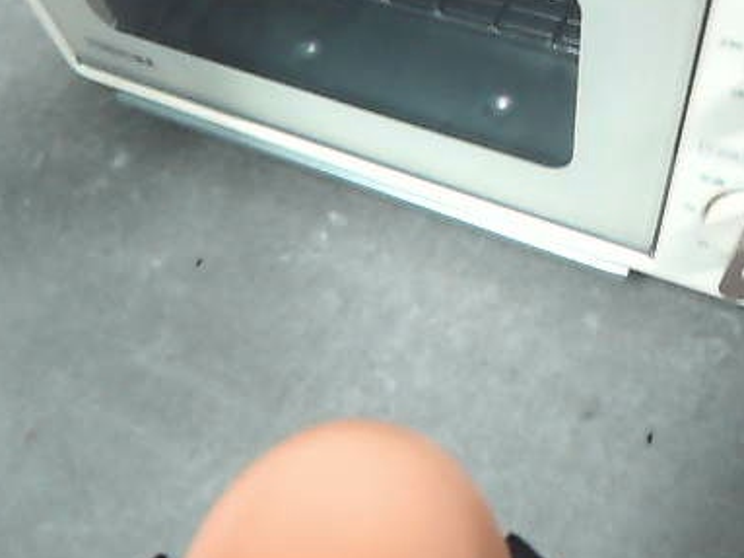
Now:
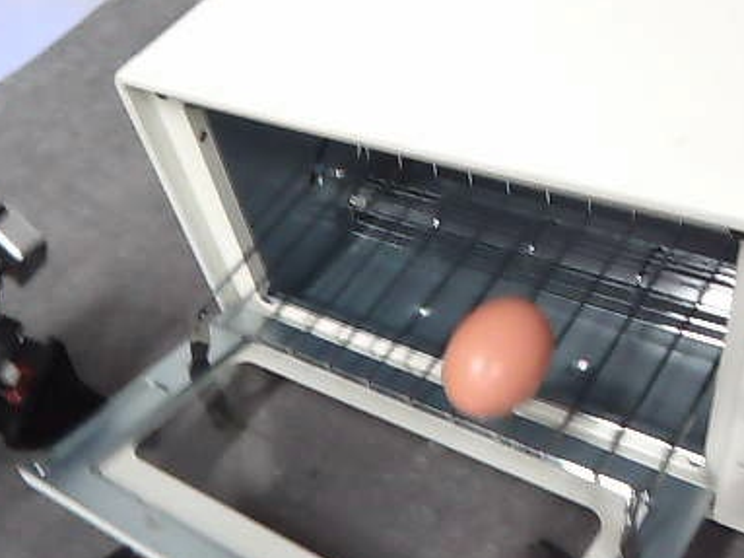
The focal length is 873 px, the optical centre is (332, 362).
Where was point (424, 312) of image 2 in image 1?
[312, 49]
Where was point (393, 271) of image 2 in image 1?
[275, 3]
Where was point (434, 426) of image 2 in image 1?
[331, 194]
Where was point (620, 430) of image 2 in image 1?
[544, 180]
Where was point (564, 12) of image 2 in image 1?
out of view
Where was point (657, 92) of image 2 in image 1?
out of view
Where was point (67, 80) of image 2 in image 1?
out of view
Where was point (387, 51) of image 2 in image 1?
out of view
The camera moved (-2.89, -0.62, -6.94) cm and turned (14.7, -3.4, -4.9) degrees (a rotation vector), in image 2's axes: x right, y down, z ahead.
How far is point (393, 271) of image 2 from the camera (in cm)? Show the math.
Same point in image 1: (275, 3)
Lens distortion: small
Without the rotation = (275, 3) rotated by (-14.7, 3.4, 4.9) degrees = (349, 244)
Parallax in x = 349 - 393 = -44 px
Pixels from centre = 349 - 332 = 17 px
Depth = (focal length × move right - pixels from centre × move ahead) / parallax = (873 × (-2.89) - 17 × (-6.94)) / (-44) = (-2522.97 - (-117.98)) / (-44) = -2404.99 / (-44) = 54.7 cm
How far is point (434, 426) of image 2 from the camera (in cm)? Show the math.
Same point in image 1: (331, 194)
Lens distortion: small
Without the rotation = (331, 194) rotated by (-14.7, 3.4, 4.9) degrees = (387, 423)
Parallax in x = 387 - 434 = -47 px
Pixels from centre = 387 - 332 = 55 px
Depth = (focal length × move right - pixels from centre × move ahead) / parallax = (873 × (-2.89) - 55 × (-6.94)) / (-47) = (-2522.97 - (-381.7)) / (-47) = -2141.27 / (-47) = 45.6 cm
